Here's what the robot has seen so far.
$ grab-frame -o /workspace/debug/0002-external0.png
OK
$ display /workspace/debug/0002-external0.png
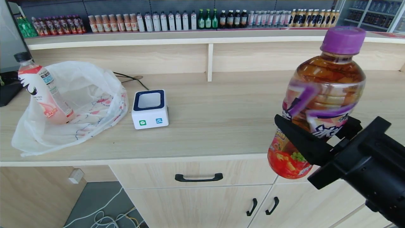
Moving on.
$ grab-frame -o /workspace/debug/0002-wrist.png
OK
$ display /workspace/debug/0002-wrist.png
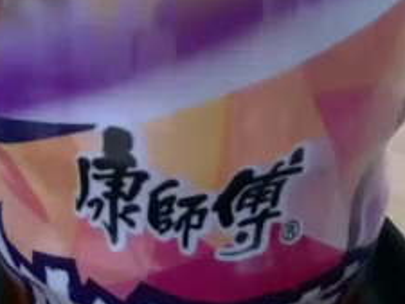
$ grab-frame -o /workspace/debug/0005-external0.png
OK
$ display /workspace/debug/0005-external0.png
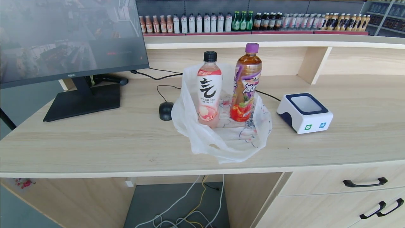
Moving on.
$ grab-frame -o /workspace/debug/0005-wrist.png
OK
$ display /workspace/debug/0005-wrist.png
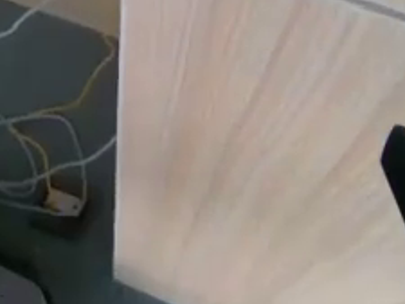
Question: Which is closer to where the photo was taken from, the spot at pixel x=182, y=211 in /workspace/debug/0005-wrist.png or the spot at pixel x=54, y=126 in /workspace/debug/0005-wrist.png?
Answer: The spot at pixel x=182, y=211 in /workspace/debug/0005-wrist.png is closest.

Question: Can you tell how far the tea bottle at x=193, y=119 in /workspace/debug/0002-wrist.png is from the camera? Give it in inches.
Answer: 2.4 inches.

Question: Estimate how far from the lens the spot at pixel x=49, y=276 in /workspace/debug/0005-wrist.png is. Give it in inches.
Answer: It's roughly 40.7 inches from the lens.

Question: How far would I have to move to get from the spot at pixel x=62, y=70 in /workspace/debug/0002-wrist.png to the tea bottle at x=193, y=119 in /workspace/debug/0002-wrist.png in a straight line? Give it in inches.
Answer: They're about 0.6 inches apart.

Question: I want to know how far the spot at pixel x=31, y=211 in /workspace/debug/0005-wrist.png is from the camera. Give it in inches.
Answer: That's 42.6 inches.

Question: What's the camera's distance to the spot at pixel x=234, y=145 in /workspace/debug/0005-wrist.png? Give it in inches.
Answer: The depth is 19.4 inches.

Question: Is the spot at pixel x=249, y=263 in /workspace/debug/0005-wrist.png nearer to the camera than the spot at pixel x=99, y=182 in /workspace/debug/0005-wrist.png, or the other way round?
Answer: The spot at pixel x=249, y=263 in /workspace/debug/0005-wrist.png, by the look of it.

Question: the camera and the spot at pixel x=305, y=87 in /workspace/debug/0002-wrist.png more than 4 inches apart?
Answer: No

